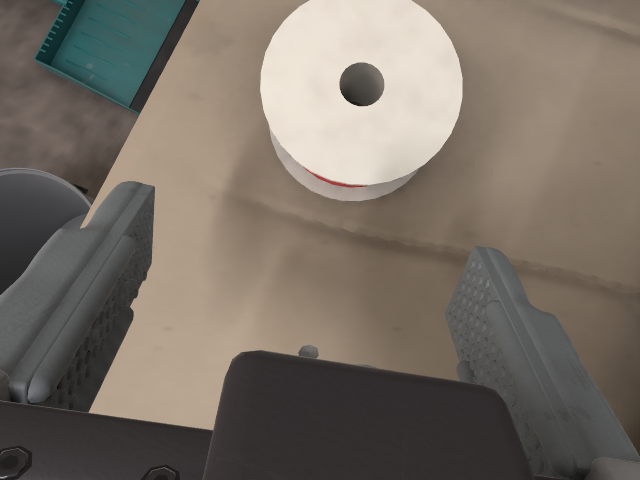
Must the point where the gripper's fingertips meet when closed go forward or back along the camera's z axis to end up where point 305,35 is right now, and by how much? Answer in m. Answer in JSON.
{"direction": "forward", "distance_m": 0.045}

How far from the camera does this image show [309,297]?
241mm

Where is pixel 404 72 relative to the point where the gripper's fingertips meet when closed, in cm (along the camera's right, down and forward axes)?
(3.6, -7.1, 4.5)

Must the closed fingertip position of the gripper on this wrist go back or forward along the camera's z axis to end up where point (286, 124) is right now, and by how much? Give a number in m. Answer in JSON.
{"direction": "forward", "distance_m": 0.042}

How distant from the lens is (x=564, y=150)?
9.80 inches

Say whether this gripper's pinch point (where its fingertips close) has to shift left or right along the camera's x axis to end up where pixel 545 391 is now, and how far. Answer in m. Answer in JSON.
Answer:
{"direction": "right", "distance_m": 0.050}

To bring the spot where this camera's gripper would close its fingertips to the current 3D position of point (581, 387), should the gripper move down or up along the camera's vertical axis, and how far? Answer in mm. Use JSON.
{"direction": "down", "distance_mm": 27}

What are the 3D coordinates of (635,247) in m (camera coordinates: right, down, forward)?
(0.151, 0.004, 0.246)

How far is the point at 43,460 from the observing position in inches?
2.46

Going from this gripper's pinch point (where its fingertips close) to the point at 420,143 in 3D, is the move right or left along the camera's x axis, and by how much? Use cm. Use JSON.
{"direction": "right", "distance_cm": 4.2}

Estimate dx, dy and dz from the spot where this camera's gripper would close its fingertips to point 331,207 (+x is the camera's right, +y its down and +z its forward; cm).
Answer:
(0.8, -2.0, 8.6)

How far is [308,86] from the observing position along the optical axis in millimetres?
202

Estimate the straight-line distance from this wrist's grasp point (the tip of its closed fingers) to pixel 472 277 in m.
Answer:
0.049

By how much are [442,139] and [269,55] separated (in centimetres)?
7.6

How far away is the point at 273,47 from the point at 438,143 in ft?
0.246

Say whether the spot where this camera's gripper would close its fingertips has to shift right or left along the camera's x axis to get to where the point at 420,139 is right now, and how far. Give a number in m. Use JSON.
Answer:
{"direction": "right", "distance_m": 0.042}

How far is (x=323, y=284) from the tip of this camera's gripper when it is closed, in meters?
0.085

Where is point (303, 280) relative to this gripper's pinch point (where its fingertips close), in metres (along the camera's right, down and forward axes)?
(-0.005, 0.015, 0.083)

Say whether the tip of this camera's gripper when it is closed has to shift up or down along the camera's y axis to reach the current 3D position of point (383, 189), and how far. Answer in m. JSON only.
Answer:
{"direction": "up", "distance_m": 0.028}

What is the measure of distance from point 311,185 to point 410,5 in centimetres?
8.7
